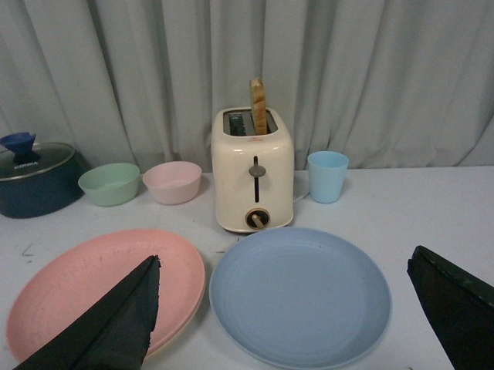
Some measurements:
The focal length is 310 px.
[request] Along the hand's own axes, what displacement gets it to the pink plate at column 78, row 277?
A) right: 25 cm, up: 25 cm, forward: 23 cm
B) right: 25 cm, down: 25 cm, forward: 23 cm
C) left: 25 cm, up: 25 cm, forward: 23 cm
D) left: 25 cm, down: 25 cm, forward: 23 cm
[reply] D
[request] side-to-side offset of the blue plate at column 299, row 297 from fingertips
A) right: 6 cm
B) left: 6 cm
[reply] A
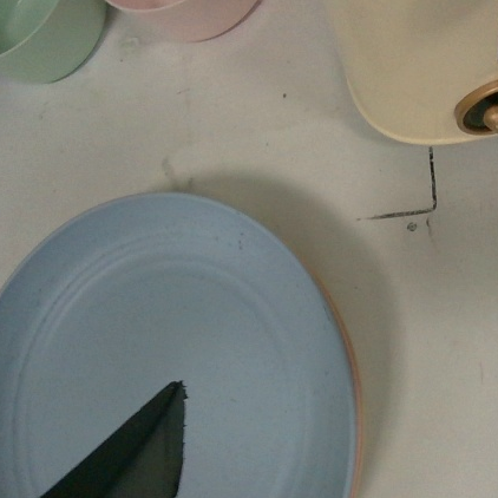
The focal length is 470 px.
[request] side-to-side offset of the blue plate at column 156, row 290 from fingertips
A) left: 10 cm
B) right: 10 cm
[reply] A
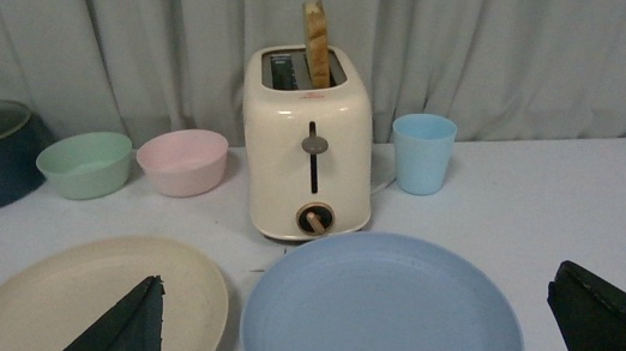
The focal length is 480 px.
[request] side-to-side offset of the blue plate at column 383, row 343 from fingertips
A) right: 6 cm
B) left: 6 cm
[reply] A
